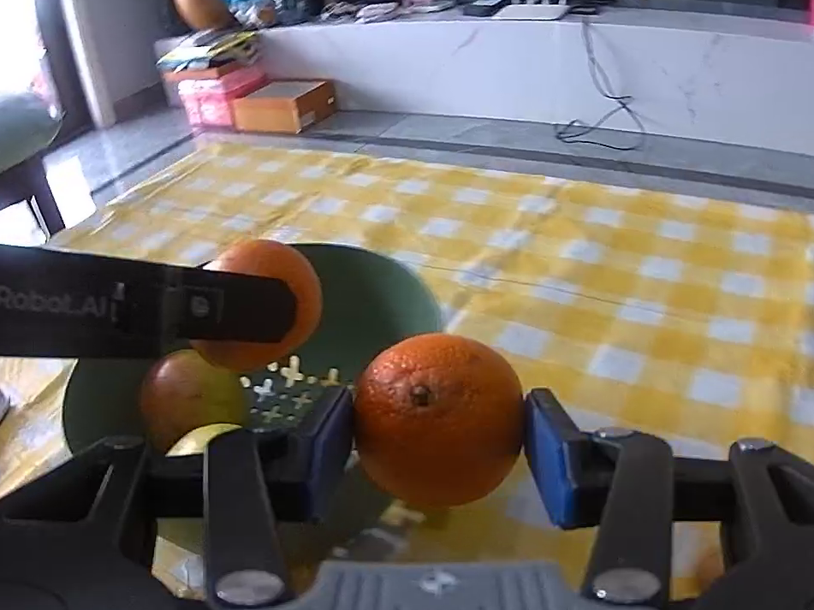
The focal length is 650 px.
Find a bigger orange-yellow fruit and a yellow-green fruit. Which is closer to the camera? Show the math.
Bigger orange-yellow fruit: at (437, 401), depth ≈ 12.9 cm
Yellow-green fruit: at (185, 393), depth ≈ 31.1 cm
Comparison: 12.9 < 31.1
Answer: bigger orange-yellow fruit
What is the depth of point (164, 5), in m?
2.40
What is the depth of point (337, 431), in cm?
12.5
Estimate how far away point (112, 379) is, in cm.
31.7
